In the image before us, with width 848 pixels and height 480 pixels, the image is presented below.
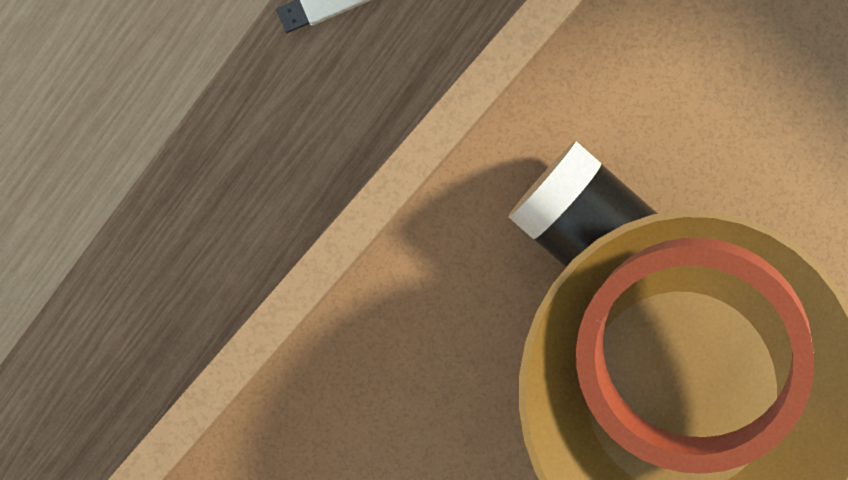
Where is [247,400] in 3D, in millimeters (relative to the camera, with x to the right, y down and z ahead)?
(-84, 76, 566)

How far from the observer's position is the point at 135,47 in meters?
1.47

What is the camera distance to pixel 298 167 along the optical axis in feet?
1.85

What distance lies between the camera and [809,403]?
510mm

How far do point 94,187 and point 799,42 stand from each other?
1.08 meters

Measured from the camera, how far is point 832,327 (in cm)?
50.5

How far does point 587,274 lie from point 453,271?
8.9cm

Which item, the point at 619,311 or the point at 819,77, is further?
the point at 819,77

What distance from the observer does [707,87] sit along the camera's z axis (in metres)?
0.56

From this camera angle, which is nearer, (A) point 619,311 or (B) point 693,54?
(A) point 619,311

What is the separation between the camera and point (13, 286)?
1.48 meters

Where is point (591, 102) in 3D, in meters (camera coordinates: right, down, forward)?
(0.079, -0.065, 0.560)

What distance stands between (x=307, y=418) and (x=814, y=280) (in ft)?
0.78

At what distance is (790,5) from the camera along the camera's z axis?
0.56 meters

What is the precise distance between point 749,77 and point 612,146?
0.07 metres

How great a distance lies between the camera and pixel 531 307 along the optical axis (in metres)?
0.56

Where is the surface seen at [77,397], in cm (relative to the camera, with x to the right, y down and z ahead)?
(-16.5, 7.5, 56.9)

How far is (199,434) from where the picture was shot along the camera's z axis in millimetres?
398

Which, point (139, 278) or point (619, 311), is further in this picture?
point (139, 278)

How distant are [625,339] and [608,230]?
0.156 ft

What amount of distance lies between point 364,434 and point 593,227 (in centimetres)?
15.0
